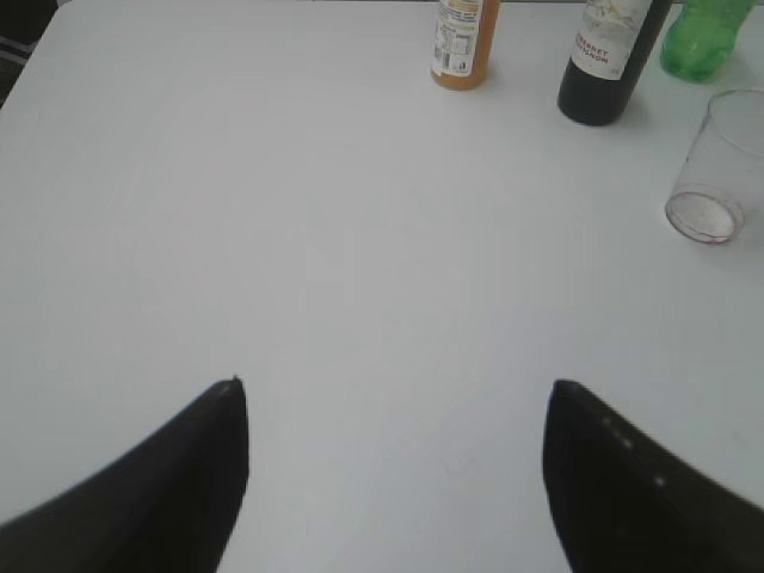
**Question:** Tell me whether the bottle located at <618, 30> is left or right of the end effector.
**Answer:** right

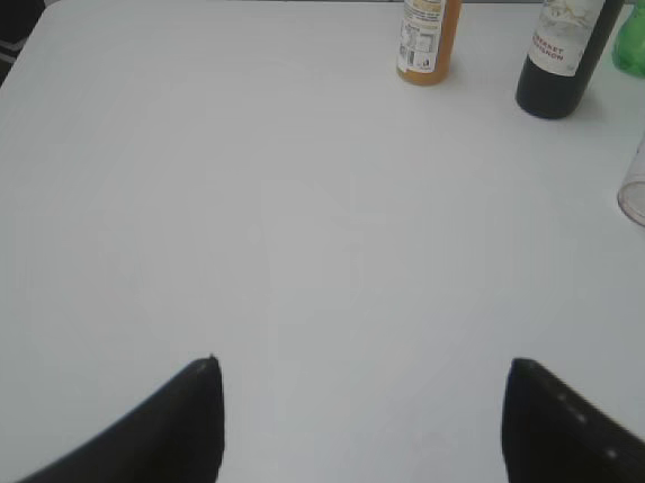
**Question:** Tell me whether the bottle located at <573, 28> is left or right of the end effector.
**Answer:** right

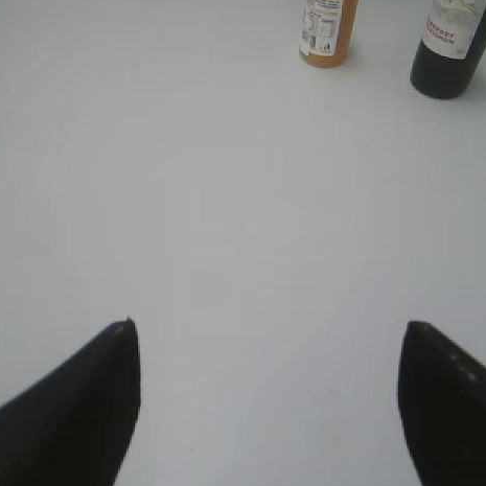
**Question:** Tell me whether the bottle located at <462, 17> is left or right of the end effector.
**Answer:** right

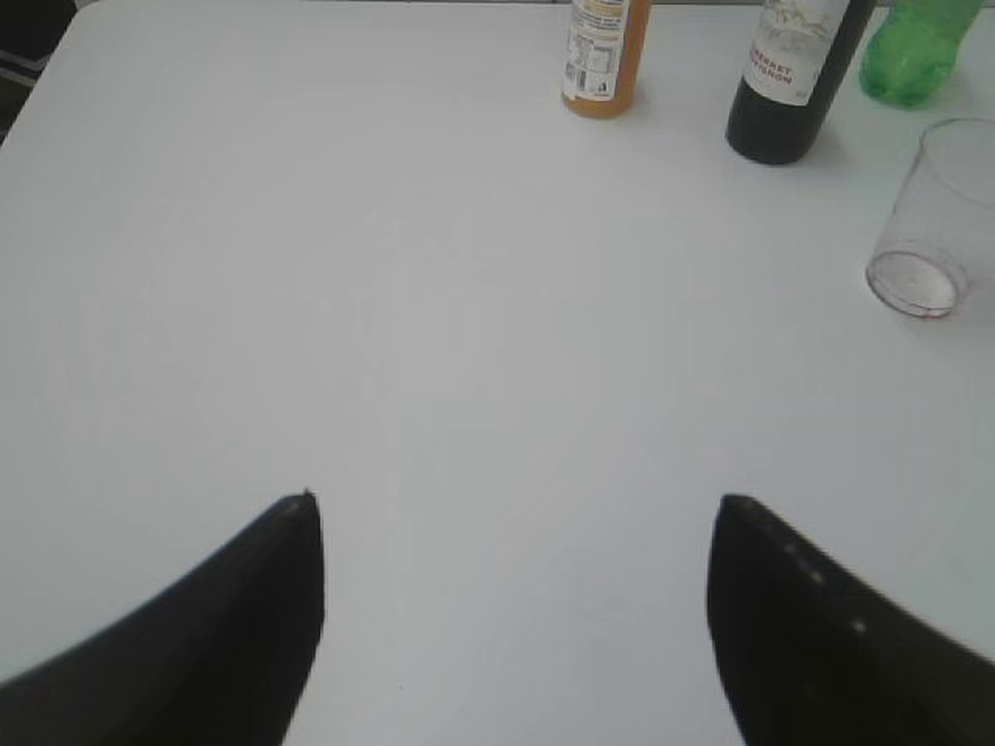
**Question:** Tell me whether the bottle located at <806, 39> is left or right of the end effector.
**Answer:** right

